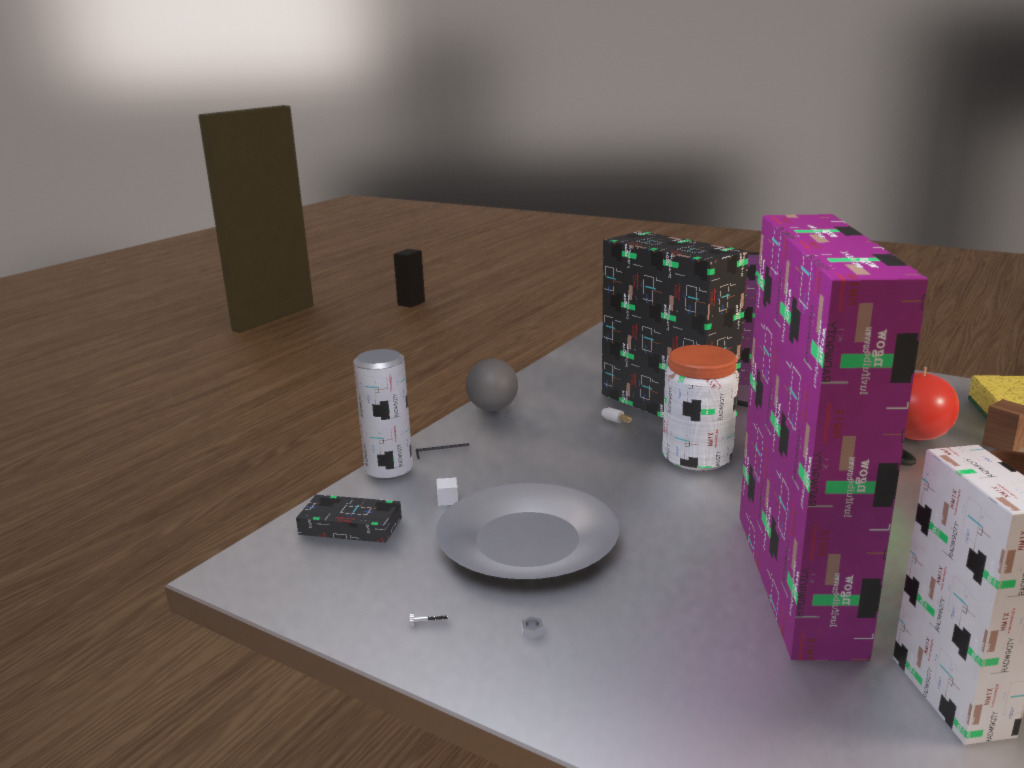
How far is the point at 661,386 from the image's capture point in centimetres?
106.5

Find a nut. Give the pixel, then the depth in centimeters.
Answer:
(532, 627), 70.4 centimeters

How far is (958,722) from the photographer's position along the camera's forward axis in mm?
581

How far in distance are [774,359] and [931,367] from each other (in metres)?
2.812

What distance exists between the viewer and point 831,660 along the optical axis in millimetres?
657

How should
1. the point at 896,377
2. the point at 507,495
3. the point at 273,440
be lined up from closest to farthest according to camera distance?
the point at 896,377 → the point at 507,495 → the point at 273,440

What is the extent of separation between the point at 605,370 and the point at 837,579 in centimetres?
53.9

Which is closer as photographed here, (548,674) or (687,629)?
(548,674)

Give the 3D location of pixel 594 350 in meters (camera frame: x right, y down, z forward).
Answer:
(0.124, -0.050, 1.313)

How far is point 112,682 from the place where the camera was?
5.701ft

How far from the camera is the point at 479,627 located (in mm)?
707

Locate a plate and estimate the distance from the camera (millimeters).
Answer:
(527, 530), 835 millimeters

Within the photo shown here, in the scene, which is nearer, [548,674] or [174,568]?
[548,674]

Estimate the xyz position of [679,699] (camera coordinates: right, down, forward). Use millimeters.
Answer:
(119, 225, 625)

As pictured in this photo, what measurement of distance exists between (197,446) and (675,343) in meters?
2.095

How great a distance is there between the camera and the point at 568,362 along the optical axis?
126.9 cm

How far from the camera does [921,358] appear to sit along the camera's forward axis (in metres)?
3.276

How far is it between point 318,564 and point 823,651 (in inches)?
17.15

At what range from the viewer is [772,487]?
0.714m
